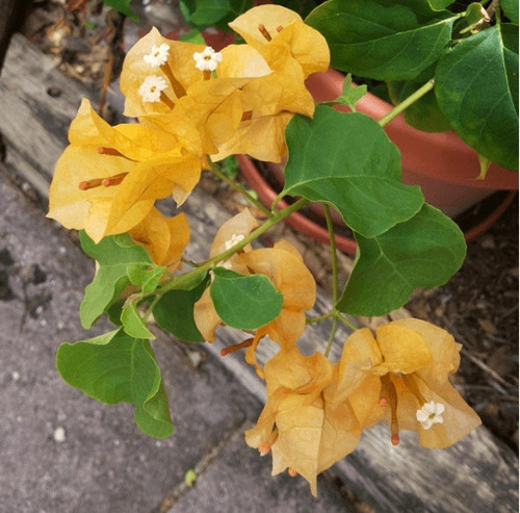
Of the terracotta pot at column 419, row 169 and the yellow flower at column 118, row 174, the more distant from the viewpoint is the terracotta pot.
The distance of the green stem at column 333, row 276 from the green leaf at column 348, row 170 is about nine centimetres.
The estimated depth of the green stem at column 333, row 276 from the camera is sixty-three centimetres.
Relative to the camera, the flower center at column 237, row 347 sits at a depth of sixty centimetres.
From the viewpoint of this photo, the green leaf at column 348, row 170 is fifty-six centimetres away.
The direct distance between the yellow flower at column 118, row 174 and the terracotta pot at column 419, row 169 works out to twenty-five centimetres.
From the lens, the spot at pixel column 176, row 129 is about fifty-four centimetres away.
